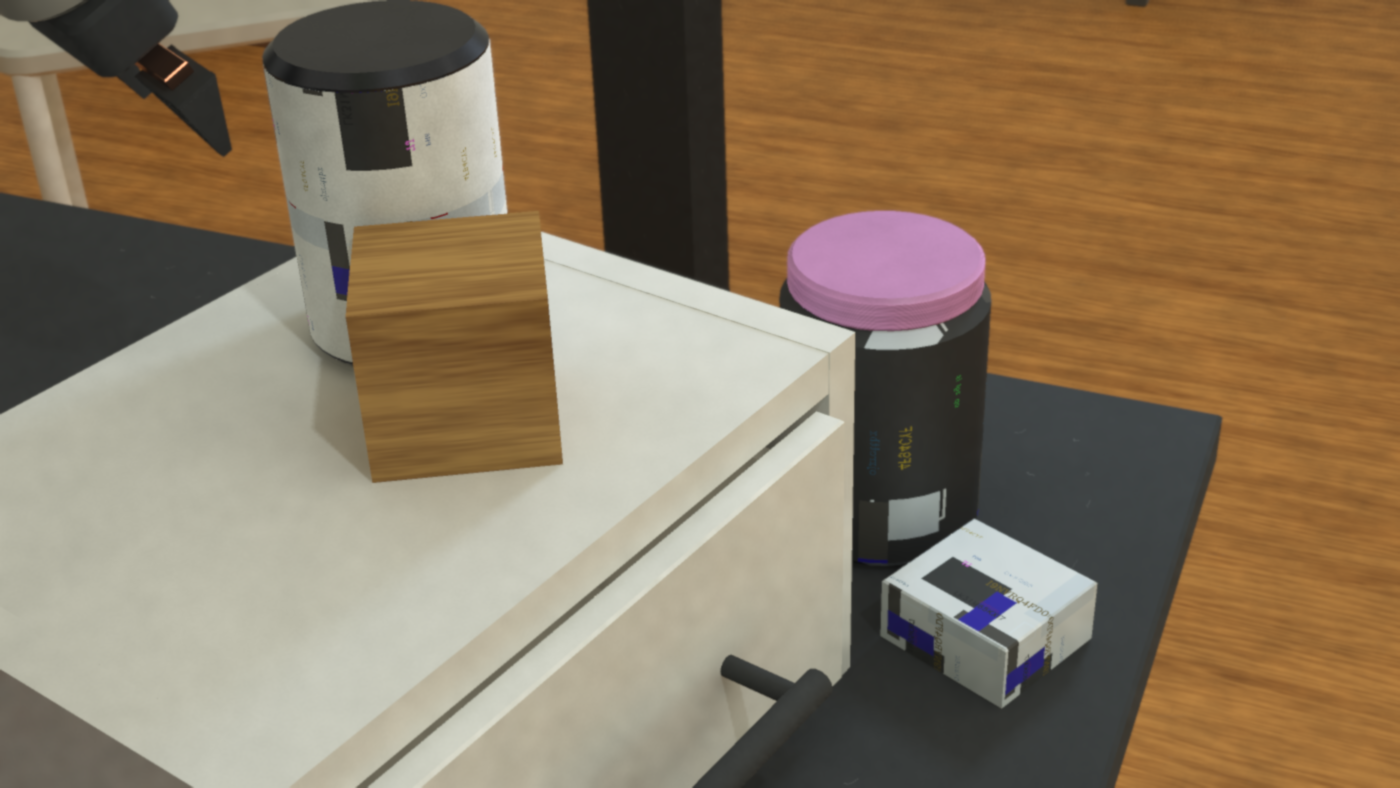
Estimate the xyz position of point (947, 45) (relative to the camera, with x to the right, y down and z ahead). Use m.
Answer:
(0.418, -0.588, 2.973)

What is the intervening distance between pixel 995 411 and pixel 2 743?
0.500 metres

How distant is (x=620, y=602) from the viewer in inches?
20.78

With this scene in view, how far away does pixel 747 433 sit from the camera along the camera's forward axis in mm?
580

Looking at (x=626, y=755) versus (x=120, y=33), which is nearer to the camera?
(x=626, y=755)

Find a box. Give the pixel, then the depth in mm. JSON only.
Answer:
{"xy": [988, 611], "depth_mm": 684}

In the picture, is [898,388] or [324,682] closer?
[324,682]

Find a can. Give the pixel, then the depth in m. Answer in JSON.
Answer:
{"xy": [378, 134], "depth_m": 0.557}

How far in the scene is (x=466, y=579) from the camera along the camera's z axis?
510 mm

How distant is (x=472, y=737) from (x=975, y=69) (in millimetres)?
2531

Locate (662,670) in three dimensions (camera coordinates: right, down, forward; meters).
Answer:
(-0.012, 0.087, 0.555)

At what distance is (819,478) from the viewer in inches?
23.84

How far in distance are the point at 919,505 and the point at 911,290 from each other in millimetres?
98

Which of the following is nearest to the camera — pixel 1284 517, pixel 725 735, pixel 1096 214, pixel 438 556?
pixel 438 556

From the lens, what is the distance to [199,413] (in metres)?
0.591

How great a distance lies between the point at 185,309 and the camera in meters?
0.972

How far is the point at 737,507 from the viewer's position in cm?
56.7

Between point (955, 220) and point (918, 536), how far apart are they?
172.4 cm

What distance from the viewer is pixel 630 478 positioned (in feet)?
1.804
